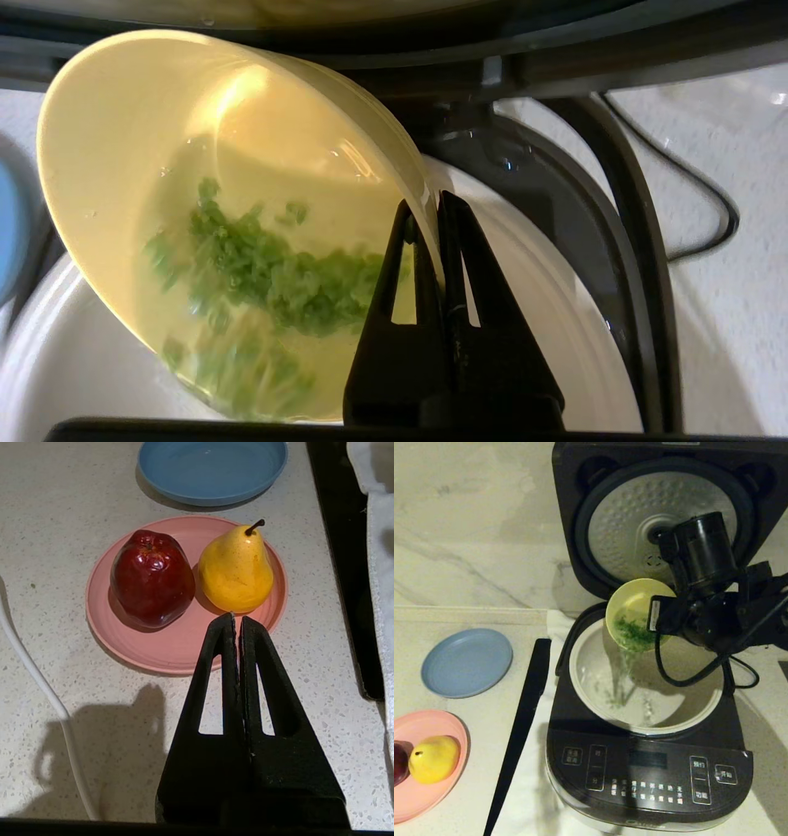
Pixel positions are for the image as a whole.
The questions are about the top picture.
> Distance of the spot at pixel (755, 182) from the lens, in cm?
28.0 centimeters.
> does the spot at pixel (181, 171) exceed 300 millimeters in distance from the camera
No.
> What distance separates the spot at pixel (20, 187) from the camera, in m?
0.339 meters.
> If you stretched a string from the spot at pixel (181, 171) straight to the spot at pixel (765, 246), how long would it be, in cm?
37.2 centimeters.
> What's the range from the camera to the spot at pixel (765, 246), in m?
0.277 meters.
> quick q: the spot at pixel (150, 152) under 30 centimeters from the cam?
Yes.
